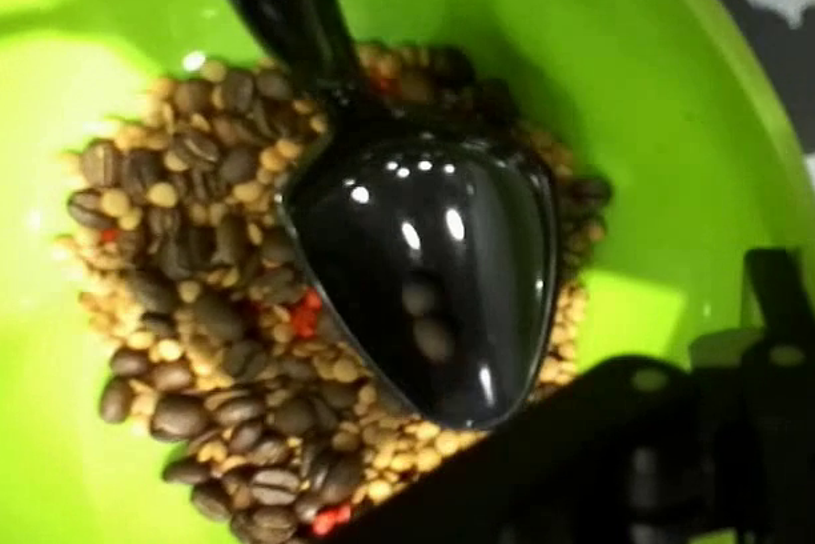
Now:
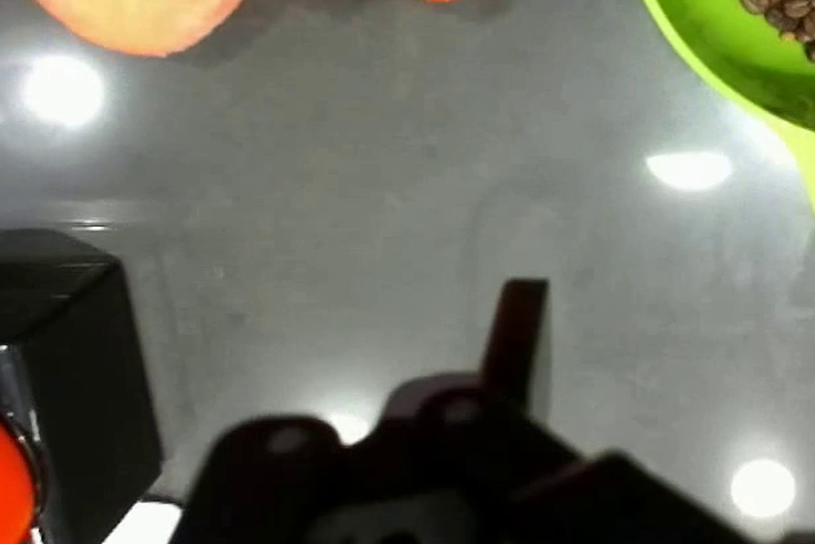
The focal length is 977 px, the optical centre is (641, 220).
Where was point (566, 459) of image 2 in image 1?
on the gripper
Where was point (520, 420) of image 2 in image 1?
on the gripper
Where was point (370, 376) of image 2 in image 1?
hidden
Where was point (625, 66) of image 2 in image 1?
out of view
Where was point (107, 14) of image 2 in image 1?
out of view
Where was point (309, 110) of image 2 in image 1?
out of view
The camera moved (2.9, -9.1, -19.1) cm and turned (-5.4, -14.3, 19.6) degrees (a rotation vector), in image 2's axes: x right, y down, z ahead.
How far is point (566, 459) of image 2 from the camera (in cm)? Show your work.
Match in image 1: it moves with the camera, so can't triangulate
Depth by eye ~ 10.5 cm
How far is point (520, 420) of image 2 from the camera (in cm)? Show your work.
Match in image 1: it moves with the camera, so can't triangulate
Depth by eye ~ 11.3 cm
